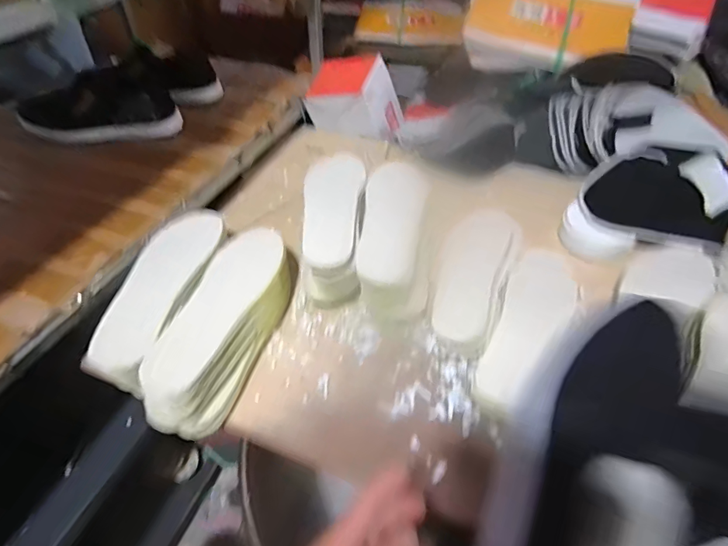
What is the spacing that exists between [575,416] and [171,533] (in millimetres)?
922

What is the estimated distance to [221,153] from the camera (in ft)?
2.33

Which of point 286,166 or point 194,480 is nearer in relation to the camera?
point 286,166

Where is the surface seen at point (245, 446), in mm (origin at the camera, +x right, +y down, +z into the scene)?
(-135, 198, 499)

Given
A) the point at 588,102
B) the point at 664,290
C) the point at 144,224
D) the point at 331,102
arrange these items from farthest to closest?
the point at 331,102, the point at 588,102, the point at 144,224, the point at 664,290

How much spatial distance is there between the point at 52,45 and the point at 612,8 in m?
1.28

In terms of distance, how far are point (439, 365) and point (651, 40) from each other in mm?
778

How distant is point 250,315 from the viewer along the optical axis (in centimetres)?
51.2

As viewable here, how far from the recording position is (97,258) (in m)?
0.55

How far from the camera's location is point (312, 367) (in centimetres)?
53.9

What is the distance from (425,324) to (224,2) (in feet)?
6.74

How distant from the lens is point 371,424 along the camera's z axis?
1.603ft

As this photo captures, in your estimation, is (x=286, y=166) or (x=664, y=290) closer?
(x=664, y=290)

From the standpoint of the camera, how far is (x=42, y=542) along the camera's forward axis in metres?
0.59

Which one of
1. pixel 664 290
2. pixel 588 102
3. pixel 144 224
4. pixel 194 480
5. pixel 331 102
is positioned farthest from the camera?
pixel 194 480

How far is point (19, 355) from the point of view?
46.3cm

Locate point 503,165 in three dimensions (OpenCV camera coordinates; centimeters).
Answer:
(25.3, -19.6, 79.3)

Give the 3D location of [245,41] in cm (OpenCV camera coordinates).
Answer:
(-59.2, -115.7, 218.8)

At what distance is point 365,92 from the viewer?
808 mm

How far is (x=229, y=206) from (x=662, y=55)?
0.86 meters

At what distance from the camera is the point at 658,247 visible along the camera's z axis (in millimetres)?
597

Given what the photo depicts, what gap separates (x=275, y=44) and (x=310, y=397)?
2.22m

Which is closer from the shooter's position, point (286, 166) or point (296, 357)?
point (296, 357)
